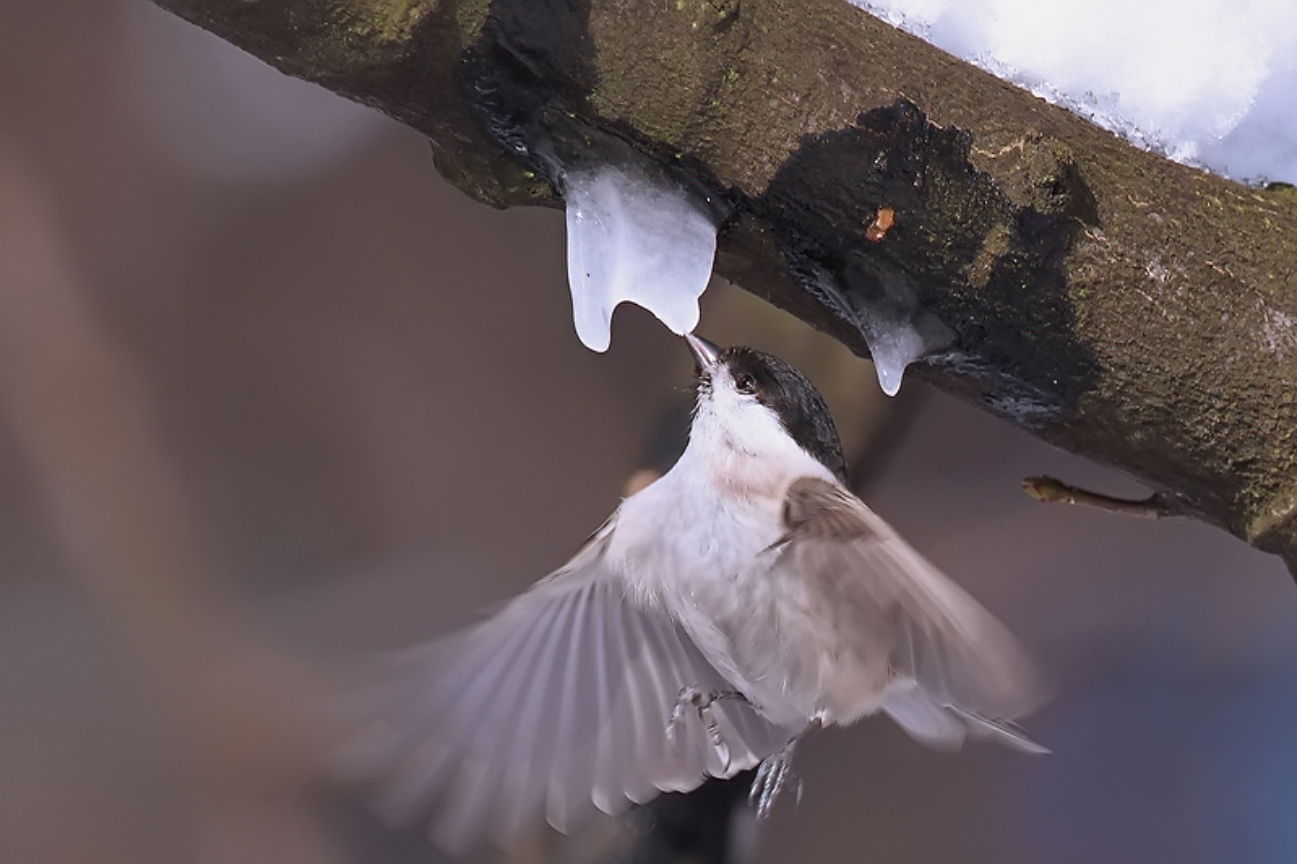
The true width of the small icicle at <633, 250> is 2.5 centimeters.
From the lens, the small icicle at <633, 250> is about 21.4 centimeters away.
